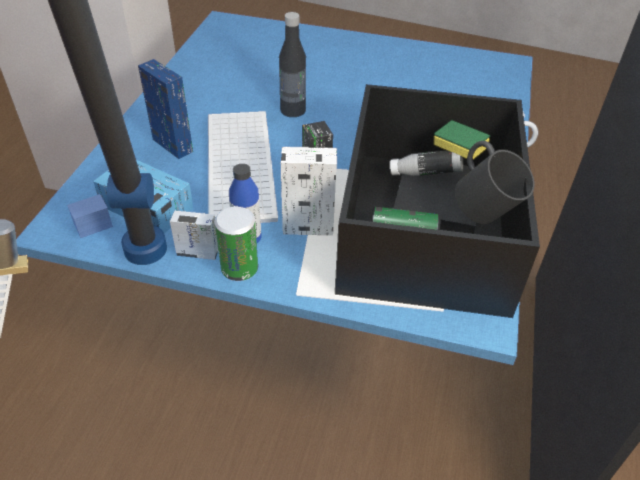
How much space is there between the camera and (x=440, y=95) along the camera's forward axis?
1.228 metres

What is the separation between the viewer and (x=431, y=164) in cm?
121.6

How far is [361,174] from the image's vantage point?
1.313m

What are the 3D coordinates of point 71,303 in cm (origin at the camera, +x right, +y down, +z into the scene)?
(-82.4, 21.0, 211.2)

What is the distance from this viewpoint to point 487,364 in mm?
1974

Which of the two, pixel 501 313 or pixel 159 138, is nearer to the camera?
pixel 501 313

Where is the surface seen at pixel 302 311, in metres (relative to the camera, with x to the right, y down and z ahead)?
(-0.029, 0.120, 1.073)

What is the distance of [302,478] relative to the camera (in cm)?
170.5

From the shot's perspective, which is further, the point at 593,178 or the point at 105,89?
the point at 593,178

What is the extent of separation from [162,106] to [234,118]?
0.198 meters

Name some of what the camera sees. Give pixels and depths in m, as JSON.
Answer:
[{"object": "box", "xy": [166, 108], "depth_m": 1.267}, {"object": "bottle", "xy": [292, 70], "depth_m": 1.379}]

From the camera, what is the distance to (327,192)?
3.652 feet

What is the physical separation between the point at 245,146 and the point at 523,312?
3.998 feet

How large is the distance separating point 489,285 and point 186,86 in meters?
0.915

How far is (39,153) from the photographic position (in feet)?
7.830

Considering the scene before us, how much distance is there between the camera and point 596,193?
1.611 m

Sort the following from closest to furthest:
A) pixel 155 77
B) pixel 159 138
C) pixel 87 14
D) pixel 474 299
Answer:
1. pixel 87 14
2. pixel 474 299
3. pixel 155 77
4. pixel 159 138

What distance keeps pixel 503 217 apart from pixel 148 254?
0.654 m
